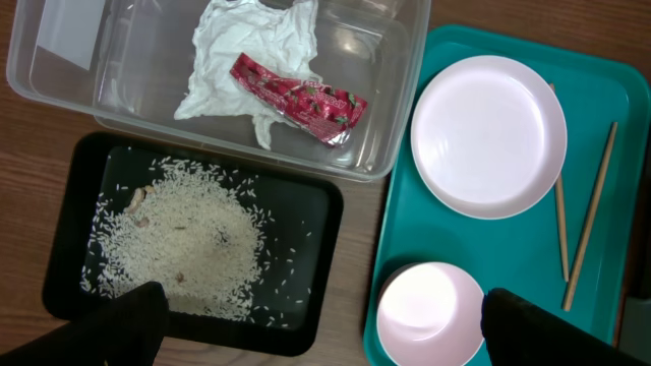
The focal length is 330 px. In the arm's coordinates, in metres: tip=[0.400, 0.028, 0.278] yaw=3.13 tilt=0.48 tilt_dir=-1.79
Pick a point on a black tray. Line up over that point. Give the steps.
Black tray: at (303, 198)
Where the gripper would land: (299, 216)
Error right in the picture ≈ 0.005 m
Error up in the picture ≈ 0.020 m
Picture right, in the arm's axes = (cos(yaw), sin(yaw)) = (cos(3.13), sin(3.13)) = (-1.000, 0.012)
Picture up, in the arm's axes = (-sin(yaw), cos(yaw)) = (-0.012, -1.000)
Move = error right × picture right + error up × picture up = 0.005 × (-1.000, 0.012) + 0.020 × (-0.012, -1.000) = (-0.005, -0.020) m
Goal = tip + move = (0.400, 0.028) + (-0.005, -0.020) = (0.395, 0.008) m
Length of the move = √((-0.005)² + (-0.020)²) = 0.021 m
Lined up before the move (within 0.02 m)? 0.021 ≥ 0.02, so no
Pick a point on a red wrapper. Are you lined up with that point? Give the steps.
Red wrapper: at (323, 108)
Where the gripper would land: (299, 216)
Error right in the picture ≈ 0.024 m
Error up in the picture ≈ 0.114 m
Picture right, in the arm's axes = (cos(yaw), sin(yaw)) = (cos(3.13), sin(3.13)) = (-1.000, 0.012)
Picture up, in the arm's axes = (-sin(yaw), cos(yaw)) = (-0.012, -1.000)
Move = error right × picture right + error up × picture up = 0.024 × (-1.000, 0.012) + 0.114 × (-0.012, -1.000) = (-0.025, -0.114) m
Goal = tip + move = (0.400, 0.028) + (-0.025, -0.114) = (0.375, -0.086) m
Length of the move = √((-0.025)² + (-0.114)²) = 0.117 m
Lined up (within 0.02 m)? 0.117 ≥ 0.02, so no
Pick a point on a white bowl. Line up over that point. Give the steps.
White bowl: at (489, 130)
Where the gripper would land: (299, 216)
Error right in the picture ≈ 0.225 m
Error up in the picture ≈ 0.102 m
Picture right, in the arm's axes = (cos(yaw), sin(yaw)) = (cos(3.13), sin(3.13)) = (-1.000, 0.012)
Picture up, in the arm's axes = (-sin(yaw), cos(yaw)) = (-0.012, -1.000)
Move = error right × picture right + error up × picture up = 0.225 × (-1.000, 0.012) + 0.102 × (-0.012, -1.000) = (-0.226, -0.099) m
Goal = tip + move = (0.400, 0.028) + (-0.226, -0.099) = (0.174, -0.071) m
Length of the move = √((-0.226)² + (-0.099)²) = 0.247 m
Lined up before the move (within 0.02 m)? 0.247 ≥ 0.02, so no
